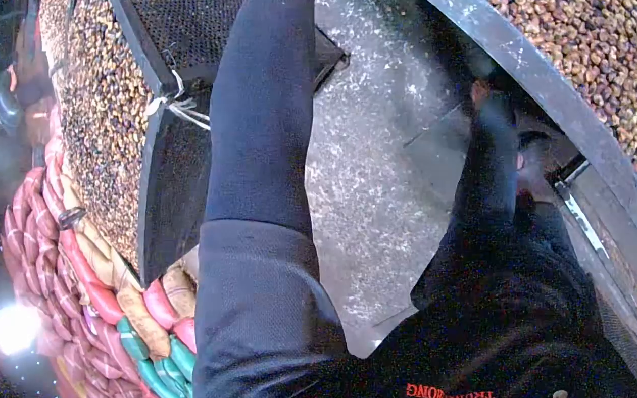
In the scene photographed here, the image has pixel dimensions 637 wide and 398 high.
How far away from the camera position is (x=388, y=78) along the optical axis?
1232 millimetres

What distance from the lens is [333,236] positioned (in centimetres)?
183.9

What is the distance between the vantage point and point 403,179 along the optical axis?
4.660 feet

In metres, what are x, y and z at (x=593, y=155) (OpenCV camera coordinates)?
(0.283, -0.036, 0.226)

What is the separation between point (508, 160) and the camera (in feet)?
2.07

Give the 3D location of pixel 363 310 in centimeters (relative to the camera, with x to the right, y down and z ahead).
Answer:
(27.0, 76.6, 200.8)

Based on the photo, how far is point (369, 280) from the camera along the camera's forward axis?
72.85 inches

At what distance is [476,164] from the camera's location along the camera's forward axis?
23.21 inches

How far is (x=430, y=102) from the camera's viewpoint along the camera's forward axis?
1180mm

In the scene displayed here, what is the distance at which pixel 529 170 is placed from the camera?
1014 mm

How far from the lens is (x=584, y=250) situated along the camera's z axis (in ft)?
3.26

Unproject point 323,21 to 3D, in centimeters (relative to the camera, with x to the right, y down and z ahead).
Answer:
(-1.4, -79.7, 125.1)
